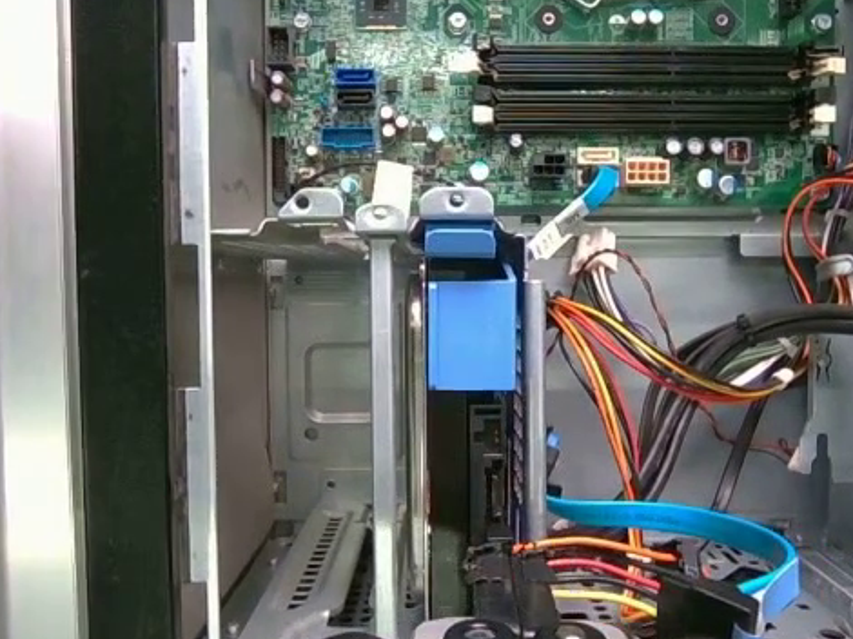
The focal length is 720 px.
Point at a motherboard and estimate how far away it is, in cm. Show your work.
Pixel: (503, 29)
Endpoints: (267, 39), (837, 39)
Size in pixels = 837 − 267 = 570 px
Real size ≈ 24.8 cm
Distance = focal length × real size / size in pixels = 720 × 24.8 / 570 = 31.3 cm
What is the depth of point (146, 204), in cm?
15.4
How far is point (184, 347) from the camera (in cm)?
16.3
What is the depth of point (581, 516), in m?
0.218
